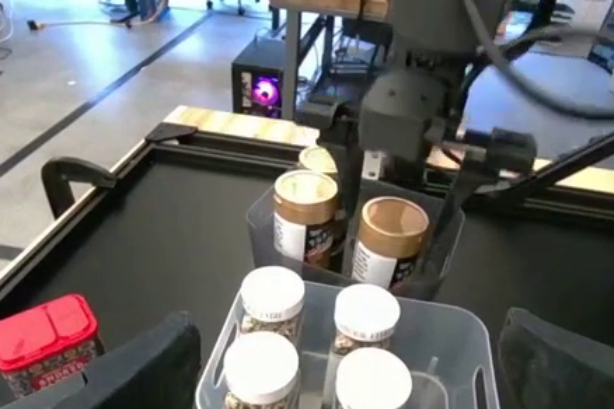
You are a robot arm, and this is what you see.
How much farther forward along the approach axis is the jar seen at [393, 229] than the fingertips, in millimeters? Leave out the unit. 272
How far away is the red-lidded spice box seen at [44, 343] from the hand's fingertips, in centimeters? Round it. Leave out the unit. 28
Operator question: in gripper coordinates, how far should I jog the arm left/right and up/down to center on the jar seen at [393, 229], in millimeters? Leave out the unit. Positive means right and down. 60, 54
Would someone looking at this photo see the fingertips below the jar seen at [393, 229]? yep
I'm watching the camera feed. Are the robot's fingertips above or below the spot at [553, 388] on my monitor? above
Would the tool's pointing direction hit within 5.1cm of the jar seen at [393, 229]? nope
